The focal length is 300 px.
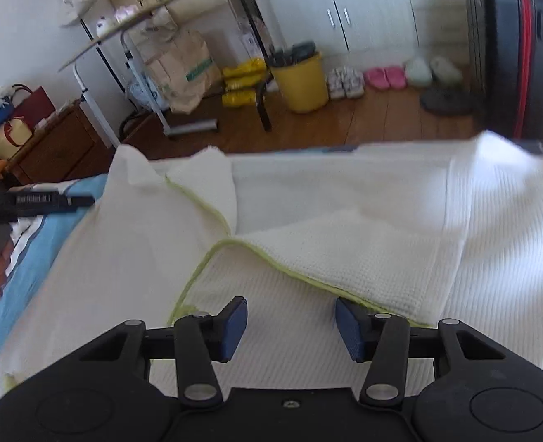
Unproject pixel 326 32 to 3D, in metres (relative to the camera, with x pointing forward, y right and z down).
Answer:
(1.237, 0.244, -0.886)

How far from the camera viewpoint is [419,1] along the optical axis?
1.016 m

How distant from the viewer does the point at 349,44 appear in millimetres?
1258

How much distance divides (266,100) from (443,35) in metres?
0.928

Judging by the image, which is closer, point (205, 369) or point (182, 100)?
point (205, 369)

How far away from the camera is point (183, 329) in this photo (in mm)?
86

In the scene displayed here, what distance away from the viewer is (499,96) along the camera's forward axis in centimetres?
56.6

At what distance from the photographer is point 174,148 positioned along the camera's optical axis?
142.5 cm

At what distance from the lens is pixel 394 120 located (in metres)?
1.015

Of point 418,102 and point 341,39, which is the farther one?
point 341,39

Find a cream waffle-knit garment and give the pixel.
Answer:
(336, 244)

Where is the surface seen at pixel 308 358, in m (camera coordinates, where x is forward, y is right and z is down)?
(0.126, 0.016, 0.060)

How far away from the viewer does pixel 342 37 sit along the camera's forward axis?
1.242 m

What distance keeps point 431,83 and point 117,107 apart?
5.496 feet

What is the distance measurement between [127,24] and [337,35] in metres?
0.923

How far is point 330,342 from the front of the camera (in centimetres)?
12.8

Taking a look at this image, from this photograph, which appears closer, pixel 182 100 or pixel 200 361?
pixel 200 361

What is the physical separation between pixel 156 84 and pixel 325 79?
0.749 meters
